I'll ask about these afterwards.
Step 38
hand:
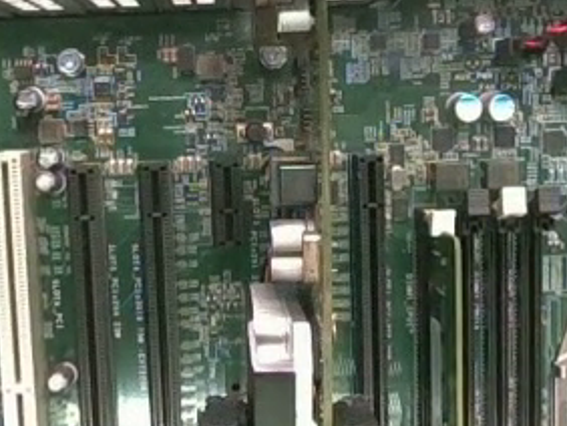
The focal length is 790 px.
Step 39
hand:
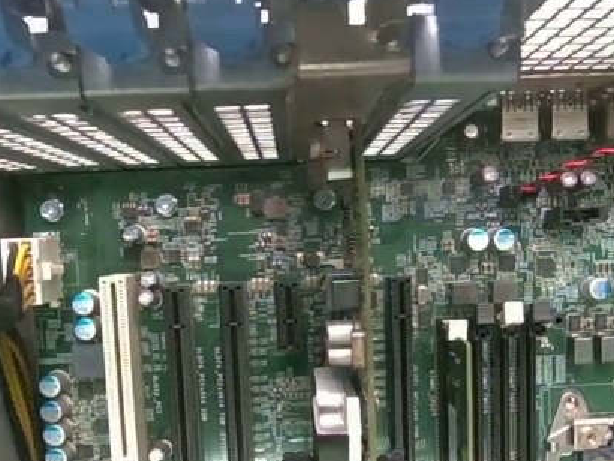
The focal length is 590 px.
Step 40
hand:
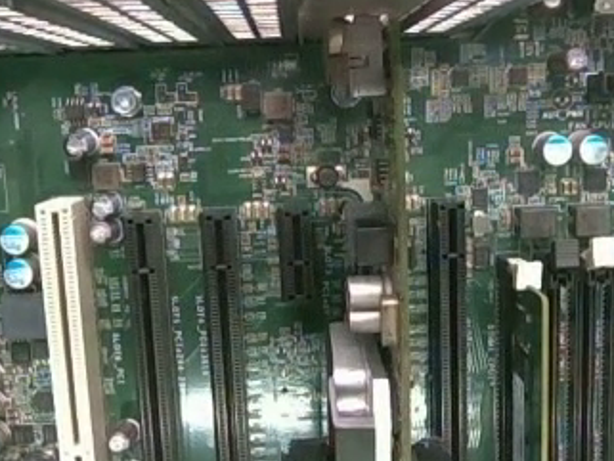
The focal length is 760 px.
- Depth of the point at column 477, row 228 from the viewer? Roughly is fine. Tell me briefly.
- Roughly 210 mm from the viewpoint.
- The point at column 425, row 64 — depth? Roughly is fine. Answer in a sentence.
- I'd say 204 mm.
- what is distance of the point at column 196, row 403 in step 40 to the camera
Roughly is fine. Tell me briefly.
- Close to 217 mm.
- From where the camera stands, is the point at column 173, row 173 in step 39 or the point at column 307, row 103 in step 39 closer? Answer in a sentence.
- The point at column 307, row 103 in step 39 is closer to the camera.
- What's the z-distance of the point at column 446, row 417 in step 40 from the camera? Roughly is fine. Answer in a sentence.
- The point at column 446, row 417 in step 40 sits about 216 mm away.
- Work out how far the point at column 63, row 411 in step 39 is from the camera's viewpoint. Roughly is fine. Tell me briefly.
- 217 mm or so.
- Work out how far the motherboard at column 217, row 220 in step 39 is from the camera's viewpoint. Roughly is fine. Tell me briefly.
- About 225 mm.
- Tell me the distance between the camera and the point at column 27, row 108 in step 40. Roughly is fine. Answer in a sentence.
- That's 205 mm.
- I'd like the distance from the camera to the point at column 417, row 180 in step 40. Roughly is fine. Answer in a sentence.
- I'd estimate 209 mm.
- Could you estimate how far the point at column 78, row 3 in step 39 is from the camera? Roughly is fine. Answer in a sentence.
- The camera is 100 mm from the point at column 78, row 3 in step 39.
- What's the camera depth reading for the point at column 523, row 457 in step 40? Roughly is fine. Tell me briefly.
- Roughly 219 mm.
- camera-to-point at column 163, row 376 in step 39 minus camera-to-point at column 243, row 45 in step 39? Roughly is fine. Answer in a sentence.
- It's 114 mm deeper.
